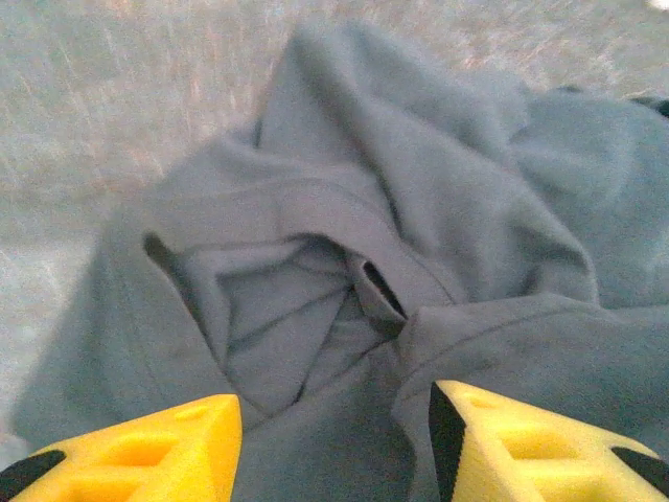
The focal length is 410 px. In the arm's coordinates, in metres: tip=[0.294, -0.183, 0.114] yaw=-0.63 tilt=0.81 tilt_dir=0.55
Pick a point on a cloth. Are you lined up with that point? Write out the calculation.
Cloth: at (416, 224)
Going straight down, the gripper lands at: (255, 389)
Offset right in the image ~ 0.067 m
Offset up in the image ~ 0.075 m
Image right, in the arm's axes = (cos(yaw), sin(yaw)) = (cos(-0.63), sin(-0.63)) = (0.808, -0.589)
Image up, in the arm's axes = (-sin(yaw), cos(yaw)) = (0.589, 0.808)
Move = offset right * image right + offset up * image up = 0.067 * (0.808, -0.589) + 0.075 * (0.589, 0.808) = (0.098, 0.021) m
Goal = tip + move = (0.294, -0.183) + (0.098, 0.021) = (0.392, -0.162) m
Length of the move = sqrt(0.098**2 + 0.021**2) = 0.100 m
Lined up (within 0.02 m)? 0.100 >= 0.02, so no
